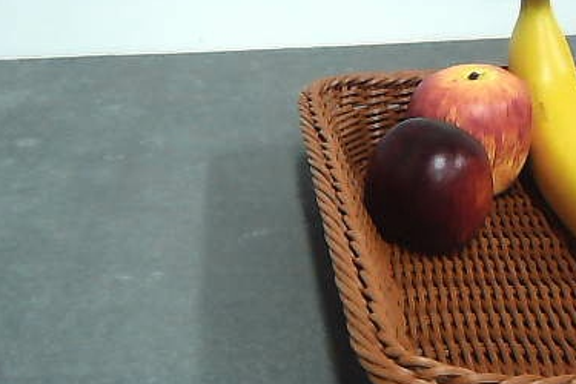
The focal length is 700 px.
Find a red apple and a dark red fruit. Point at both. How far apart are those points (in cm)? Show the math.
Red apple: pixel (486, 99), depth: about 36.5 cm
Dark red fruit: pixel (427, 183), depth: about 33.0 cm
Gap in the image plane: about 6.1 cm
Depth gap = 36.5 - 33.0 = 3.5 cm
Total distance = sqrt(gap in the image plane^2 + depth gap^2) = sqrt(6.1^2 + 3.5^2) = 7.0 cm
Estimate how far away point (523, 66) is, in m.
0.39
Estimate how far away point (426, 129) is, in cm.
34.0
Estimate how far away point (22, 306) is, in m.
0.35
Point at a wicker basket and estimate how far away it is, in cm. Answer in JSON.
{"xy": [523, 355], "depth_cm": 29.4}
